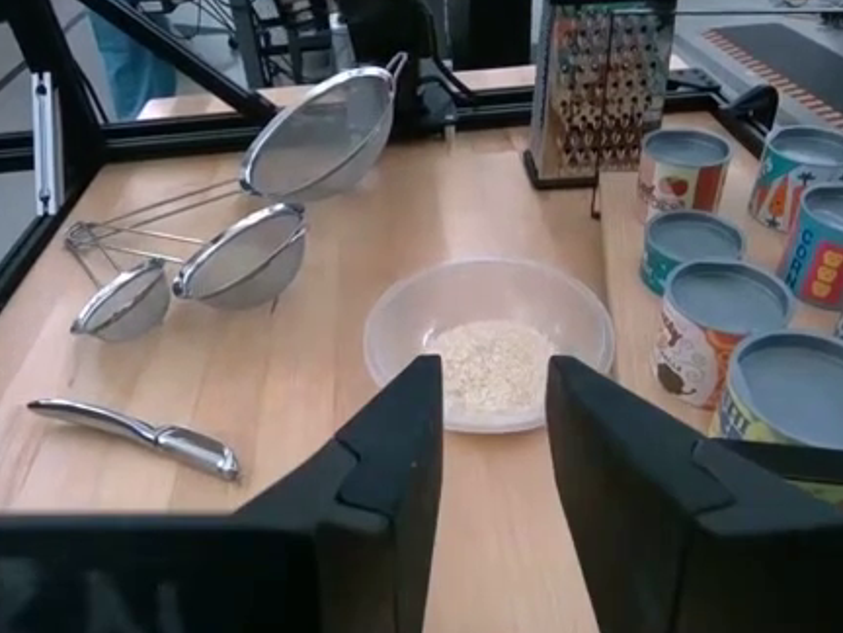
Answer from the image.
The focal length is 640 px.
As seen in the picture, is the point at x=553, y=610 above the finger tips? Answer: no
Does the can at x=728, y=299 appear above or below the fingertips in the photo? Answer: above
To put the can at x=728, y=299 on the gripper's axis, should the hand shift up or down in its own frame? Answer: down
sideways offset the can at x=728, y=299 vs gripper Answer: 14.2 cm to the right
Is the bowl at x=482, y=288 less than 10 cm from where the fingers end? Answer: no
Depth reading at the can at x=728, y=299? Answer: 33.6 cm
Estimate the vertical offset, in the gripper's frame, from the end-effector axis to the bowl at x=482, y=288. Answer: 10.7 cm down
